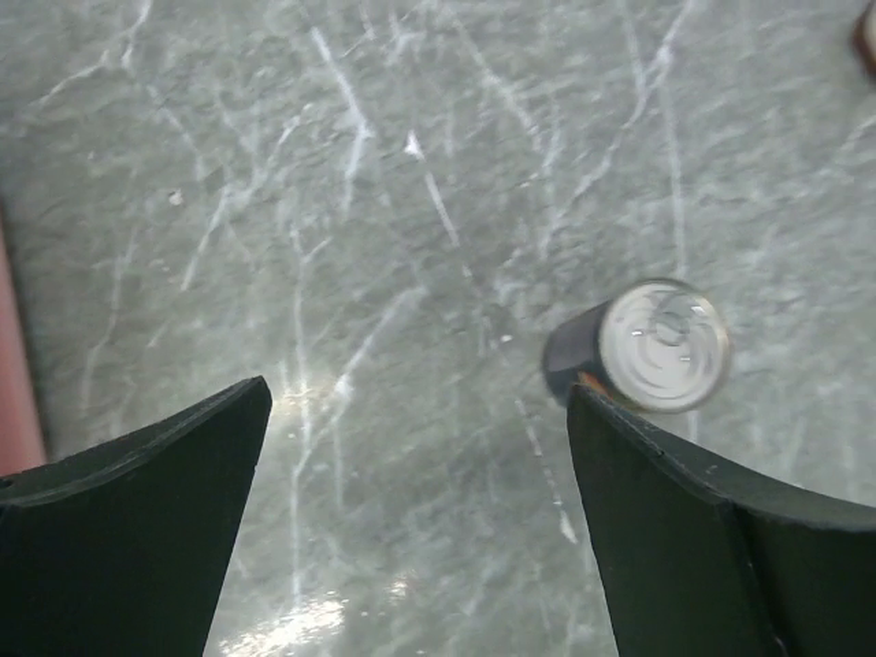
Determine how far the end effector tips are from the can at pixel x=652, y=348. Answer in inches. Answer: 7.3
